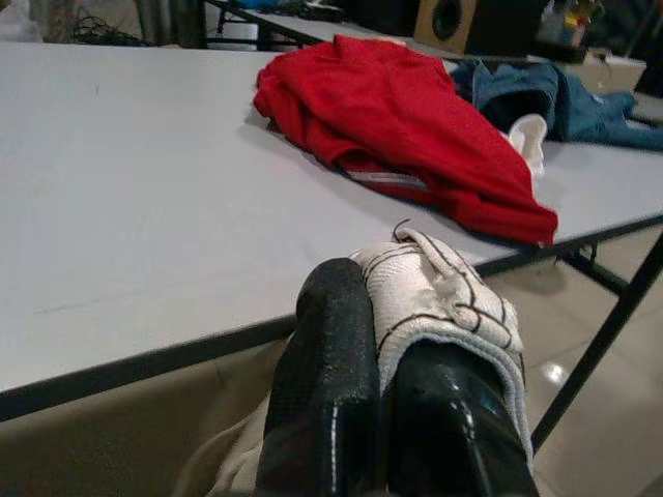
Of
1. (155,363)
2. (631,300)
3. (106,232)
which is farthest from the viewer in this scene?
(631,300)

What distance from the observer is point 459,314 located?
0.214ft

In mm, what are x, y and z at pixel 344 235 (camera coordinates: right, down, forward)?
(9, -12, 295)

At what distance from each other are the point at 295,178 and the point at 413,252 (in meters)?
0.28

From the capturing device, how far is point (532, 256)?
0.30 meters

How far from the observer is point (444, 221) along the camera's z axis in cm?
31.6

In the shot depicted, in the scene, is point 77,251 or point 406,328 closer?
point 406,328

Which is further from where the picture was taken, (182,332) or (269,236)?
(269,236)

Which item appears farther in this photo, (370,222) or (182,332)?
(370,222)

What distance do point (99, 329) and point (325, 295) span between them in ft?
0.59

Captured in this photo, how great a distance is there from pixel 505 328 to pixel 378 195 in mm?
287

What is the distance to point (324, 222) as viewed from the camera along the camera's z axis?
306 mm

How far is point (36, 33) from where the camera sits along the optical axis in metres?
1.12

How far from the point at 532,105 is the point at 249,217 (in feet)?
1.15

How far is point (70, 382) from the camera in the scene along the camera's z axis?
0.19 metres

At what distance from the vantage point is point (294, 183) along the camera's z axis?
0.35 m

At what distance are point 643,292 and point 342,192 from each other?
0.65 meters

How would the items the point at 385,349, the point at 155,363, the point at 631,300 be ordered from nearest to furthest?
the point at 385,349, the point at 155,363, the point at 631,300

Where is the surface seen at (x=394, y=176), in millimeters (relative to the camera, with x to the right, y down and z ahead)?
(48, -59, 328)

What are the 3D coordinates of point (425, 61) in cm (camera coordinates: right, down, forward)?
(10.9, -22.4, 48.9)

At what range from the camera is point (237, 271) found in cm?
25.1

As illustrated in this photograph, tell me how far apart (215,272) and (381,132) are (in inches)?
6.73

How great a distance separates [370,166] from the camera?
33.9 centimetres
